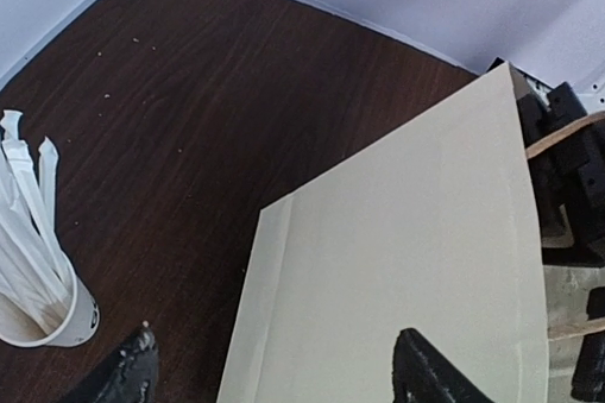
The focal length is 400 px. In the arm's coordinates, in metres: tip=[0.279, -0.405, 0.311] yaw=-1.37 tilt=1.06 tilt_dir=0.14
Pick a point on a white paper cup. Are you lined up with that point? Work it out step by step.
White paper cup: pixel (6, 319)
Going straight down, the gripper lands at: (242, 384)
Offset right in the image ≈ -0.198 m
Offset up in the image ≈ 0.022 m
Image right, in the arm's axes = (cos(yaw), sin(yaw)) = (cos(-1.37), sin(-1.37)) = (0.199, -0.980)
Image up, in the arm's axes = (-sin(yaw), cos(yaw)) = (0.980, 0.199)
Move = offset right × image right + offset up × image up = -0.198 × (0.199, -0.980) + 0.022 × (0.980, 0.199) = (-0.018, 0.198) m
Goal = tip + move = (0.279, -0.405) + (-0.018, 0.198) = (0.261, -0.207) m
Distance to move = √((-0.018)² + 0.198²) = 0.199 m
Lined up (within 0.02 m)? 0.199 ≥ 0.02, so no
